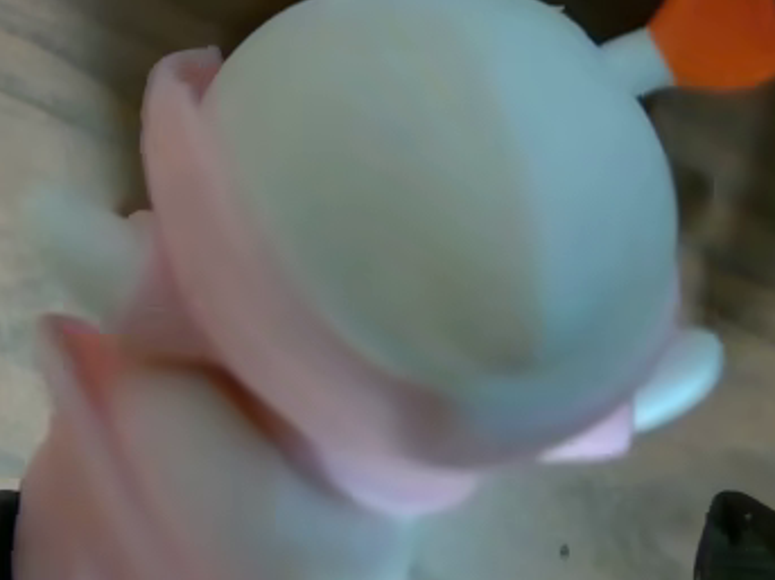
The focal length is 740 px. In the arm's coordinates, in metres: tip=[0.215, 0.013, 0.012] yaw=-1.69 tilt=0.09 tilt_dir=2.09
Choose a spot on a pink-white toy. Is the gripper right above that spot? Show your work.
Pink-white toy: pixel (380, 296)
Where the gripper would land: (351, 531)
Gap right in the image ≈ 0.003 m
Gap up in the image ≈ 0.040 m
Image right, in the arm's axes = (cos(yaw), sin(yaw)) = (cos(-1.69), sin(-1.69)) = (-0.119, -0.993)
Image up, in the arm's axes = (-sin(yaw), cos(yaw)) = (0.993, -0.119)
Move = gap right · image right + gap up · image up = 0.003 · (-0.119, -0.993) + 0.040 · (0.993, -0.119) = (0.039, -0.008) m
Target = tip + move = (0.215, 0.013) + (0.039, -0.008) = (0.254, 0.005) m
Distance to move = √(0.039² + (-0.008)²) = 0.040 m
Lined up (within 0.02 m)? 0.040 ≥ 0.02, so no
